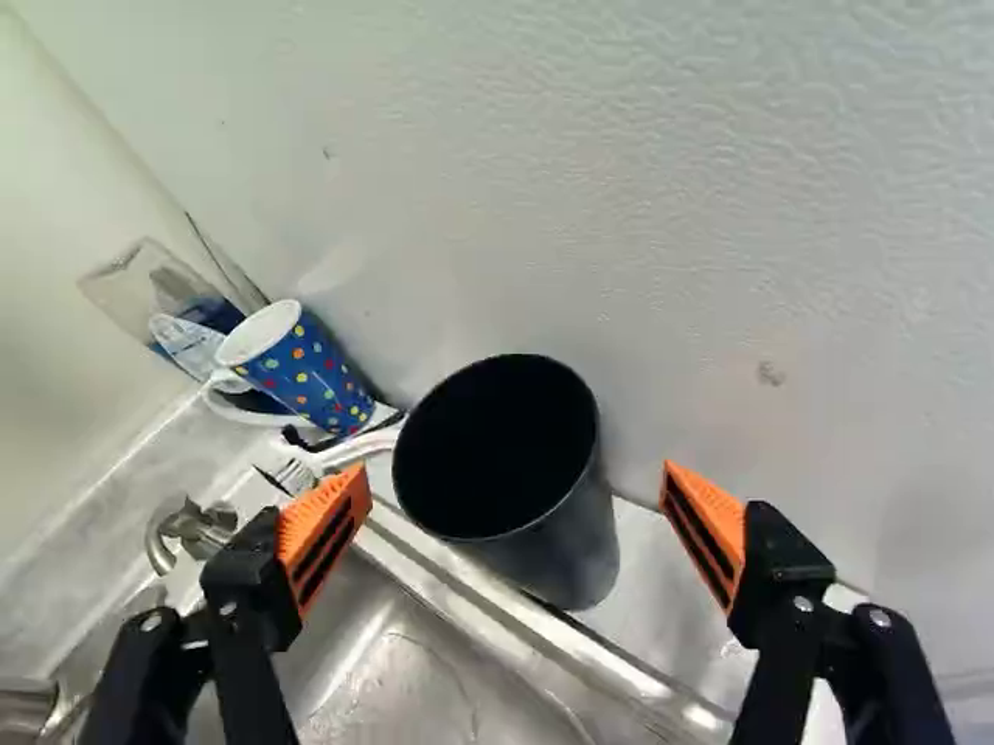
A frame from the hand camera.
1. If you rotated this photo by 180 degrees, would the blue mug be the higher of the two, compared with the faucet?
no
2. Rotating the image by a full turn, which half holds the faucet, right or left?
left
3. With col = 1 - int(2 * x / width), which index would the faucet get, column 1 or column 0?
column 1
